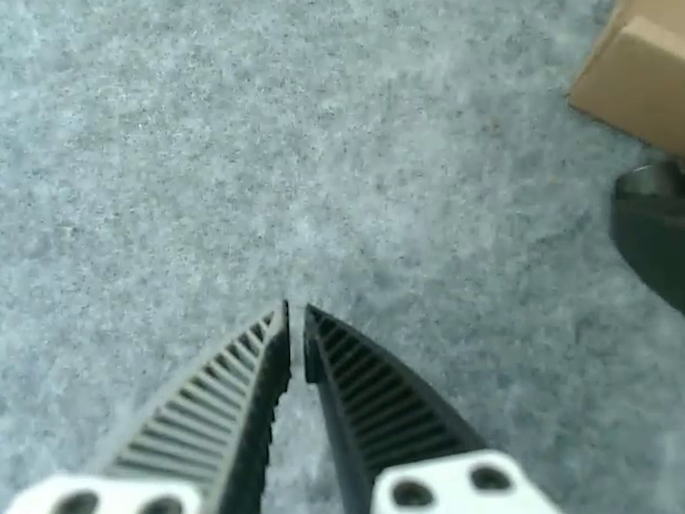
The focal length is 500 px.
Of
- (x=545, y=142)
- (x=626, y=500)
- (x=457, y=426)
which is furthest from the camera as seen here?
(x=545, y=142)

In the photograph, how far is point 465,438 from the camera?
3.24 inches

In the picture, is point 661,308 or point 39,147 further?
point 39,147

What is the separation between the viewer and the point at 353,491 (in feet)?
0.273

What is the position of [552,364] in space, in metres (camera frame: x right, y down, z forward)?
(0.064, 0.033, 0.154)

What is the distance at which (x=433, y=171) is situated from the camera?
169 mm

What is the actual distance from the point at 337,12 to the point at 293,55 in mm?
23

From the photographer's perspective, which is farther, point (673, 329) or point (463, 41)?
point (463, 41)

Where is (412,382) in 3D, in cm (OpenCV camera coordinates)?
(1.3, 2.4, 9.6)

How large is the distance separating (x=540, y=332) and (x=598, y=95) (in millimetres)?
75

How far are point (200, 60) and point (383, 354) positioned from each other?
0.134 metres

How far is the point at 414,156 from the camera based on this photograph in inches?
6.70

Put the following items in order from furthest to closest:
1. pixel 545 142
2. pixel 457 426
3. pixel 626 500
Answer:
1. pixel 545 142
2. pixel 626 500
3. pixel 457 426

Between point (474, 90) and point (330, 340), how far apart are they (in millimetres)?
108

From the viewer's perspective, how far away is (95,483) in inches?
2.81

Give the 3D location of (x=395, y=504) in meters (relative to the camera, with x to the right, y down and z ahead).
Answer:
(0.007, 0.034, 0.070)

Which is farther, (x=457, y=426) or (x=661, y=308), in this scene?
(x=661, y=308)

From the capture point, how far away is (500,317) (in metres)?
0.158

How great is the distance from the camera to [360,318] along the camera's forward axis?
0.528 ft

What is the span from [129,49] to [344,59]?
0.080 m

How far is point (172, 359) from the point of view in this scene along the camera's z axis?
163 mm

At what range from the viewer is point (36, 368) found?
0.165m

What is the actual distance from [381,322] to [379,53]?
0.310 feet
